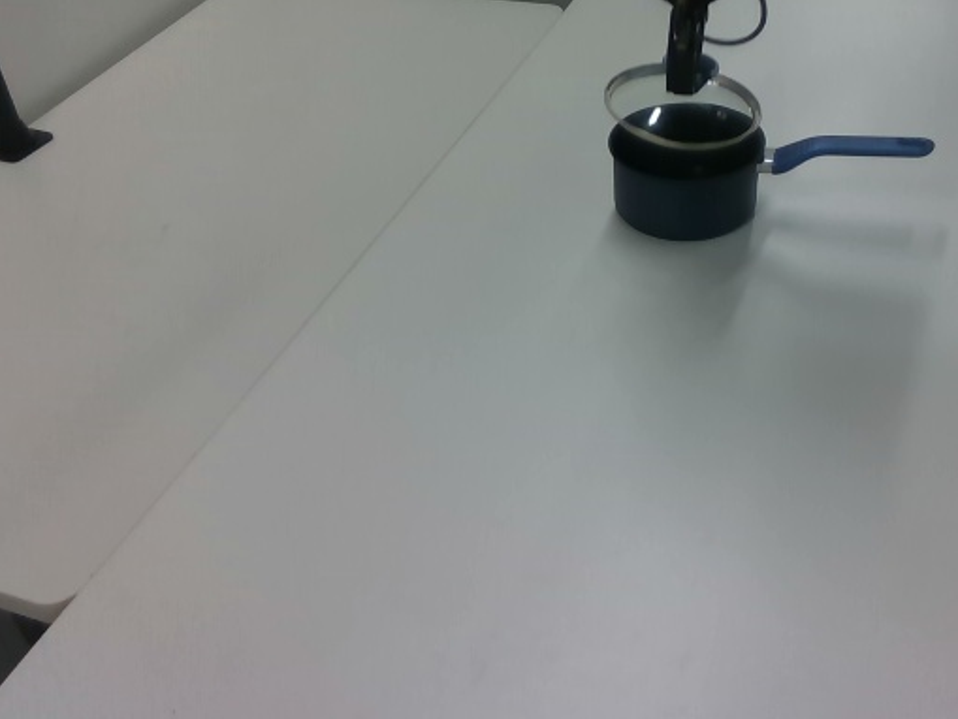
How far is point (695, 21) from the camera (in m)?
1.117
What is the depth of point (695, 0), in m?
1.100
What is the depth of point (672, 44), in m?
1.109
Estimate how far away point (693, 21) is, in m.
1.116
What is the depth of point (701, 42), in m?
1.147
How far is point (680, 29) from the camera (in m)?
1.118
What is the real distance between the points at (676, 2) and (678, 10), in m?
0.009
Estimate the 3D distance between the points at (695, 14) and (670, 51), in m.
0.044
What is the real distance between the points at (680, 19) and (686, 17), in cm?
0.7
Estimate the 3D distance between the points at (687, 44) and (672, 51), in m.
0.016
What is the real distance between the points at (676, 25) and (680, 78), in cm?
5.6
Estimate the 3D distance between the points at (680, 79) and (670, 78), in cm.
1.0
